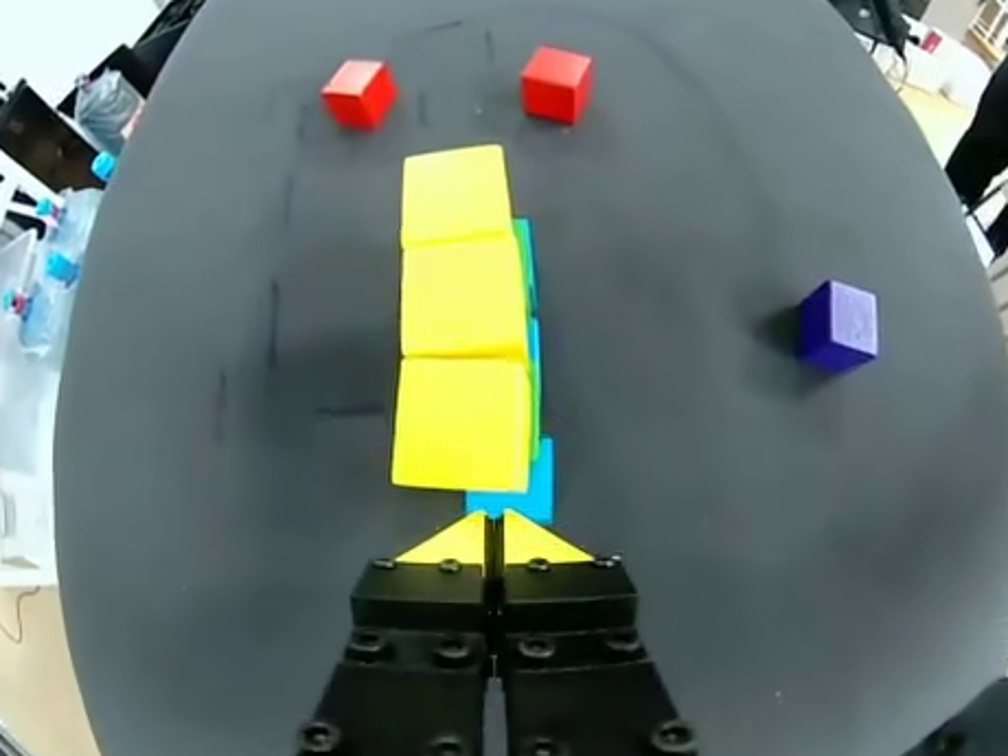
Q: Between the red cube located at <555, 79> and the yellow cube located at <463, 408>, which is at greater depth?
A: Comparing the yellow cube located at <463, 408> and the red cube located at <555, 79>, the more distant object is the red cube.
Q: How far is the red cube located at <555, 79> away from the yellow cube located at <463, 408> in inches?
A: The Euclidean distance from the red cube located at <555, 79> to the yellow cube located at <463, 408> measures 7.4 inches.
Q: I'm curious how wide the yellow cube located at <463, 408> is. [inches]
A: The breadth of the yellow cube located at <463, 408> is about 1.2 inches.
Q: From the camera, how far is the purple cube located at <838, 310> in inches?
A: The purple cube located at <838, 310> is at a depth of 6.3 inches.
